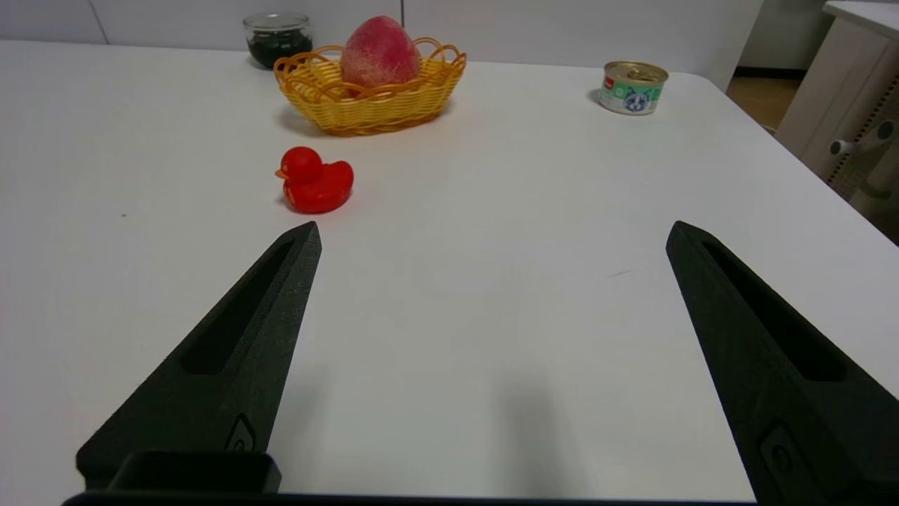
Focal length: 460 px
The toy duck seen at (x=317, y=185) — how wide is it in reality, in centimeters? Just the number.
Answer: 5.0
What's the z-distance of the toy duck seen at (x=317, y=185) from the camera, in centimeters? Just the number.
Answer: 31.4
